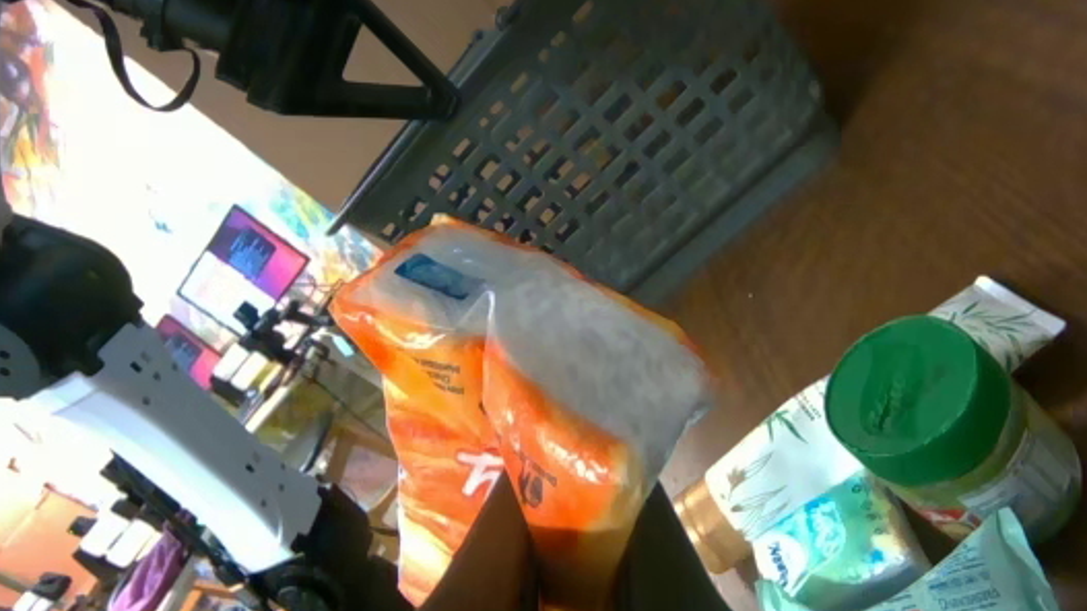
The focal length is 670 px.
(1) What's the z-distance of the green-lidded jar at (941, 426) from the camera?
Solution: about 24.0 cm
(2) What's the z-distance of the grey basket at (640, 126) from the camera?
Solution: about 54.5 cm
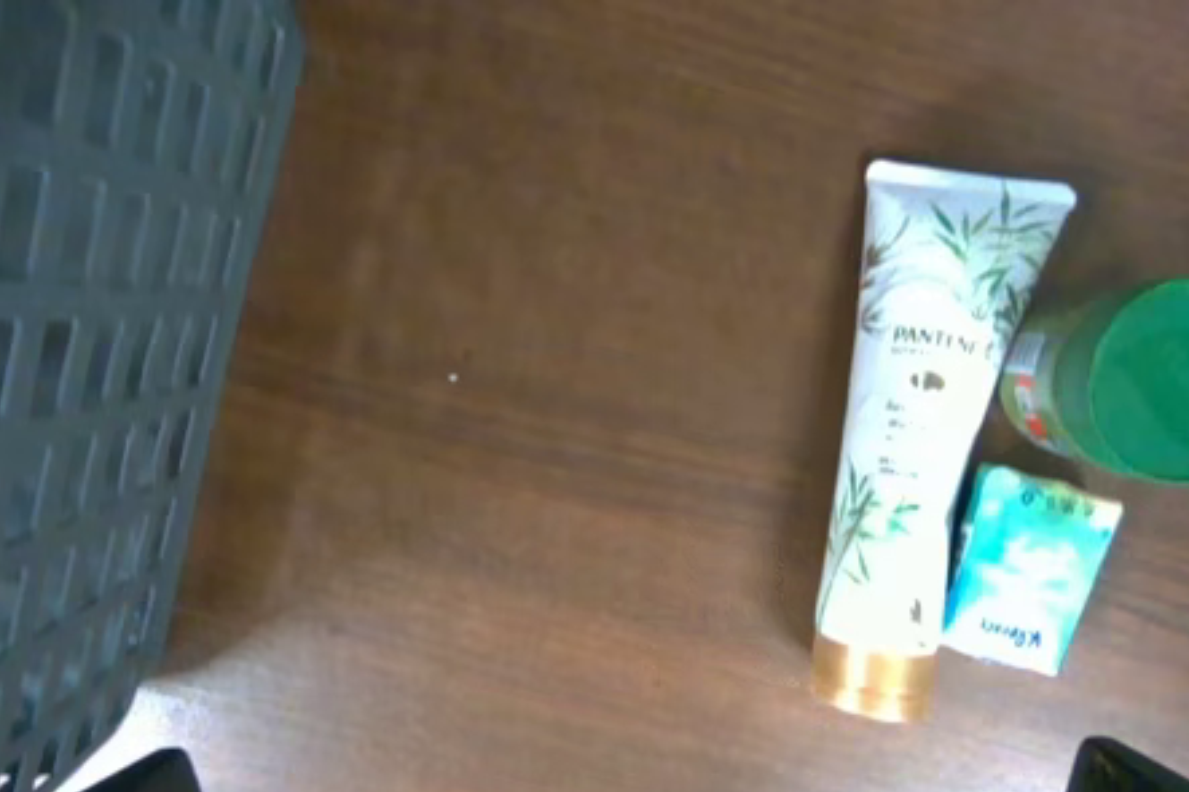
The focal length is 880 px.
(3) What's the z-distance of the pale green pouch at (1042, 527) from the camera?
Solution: about 33.5 cm
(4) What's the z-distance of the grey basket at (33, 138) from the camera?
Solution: about 19.6 cm
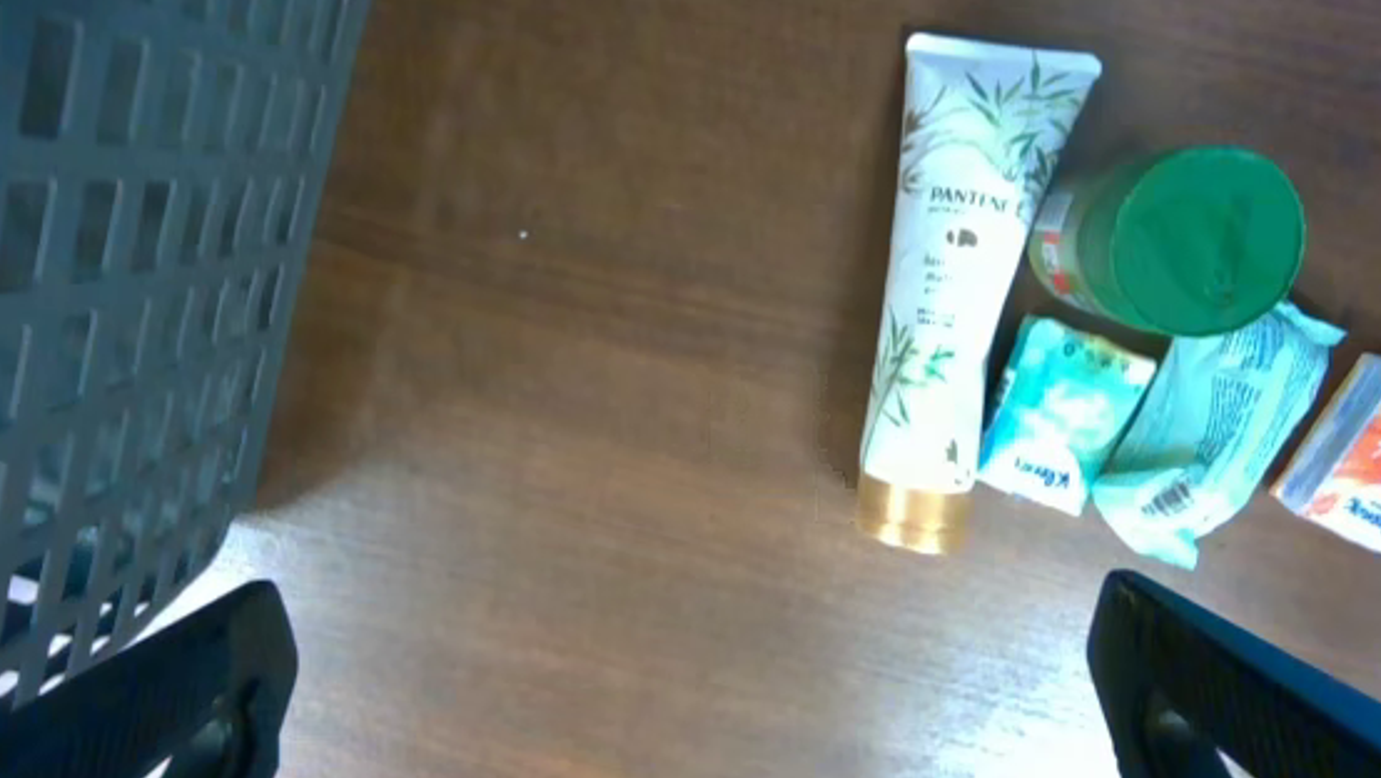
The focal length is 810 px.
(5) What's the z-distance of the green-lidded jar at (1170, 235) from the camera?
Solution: about 27.4 cm
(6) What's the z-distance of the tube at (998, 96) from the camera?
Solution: about 32.6 cm
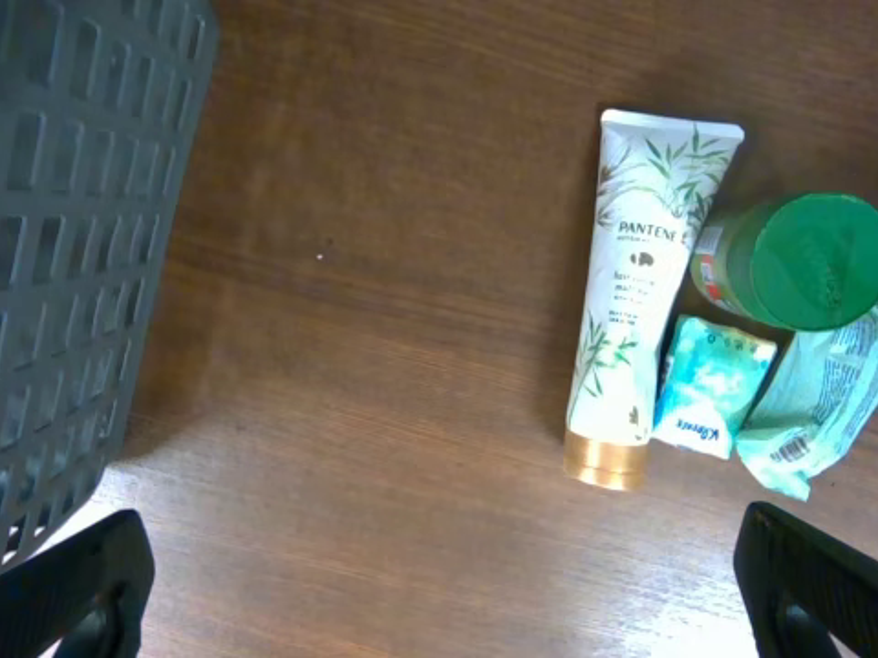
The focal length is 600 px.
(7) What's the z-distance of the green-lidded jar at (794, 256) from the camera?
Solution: about 27.4 cm
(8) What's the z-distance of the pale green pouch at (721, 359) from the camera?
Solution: about 33.6 cm
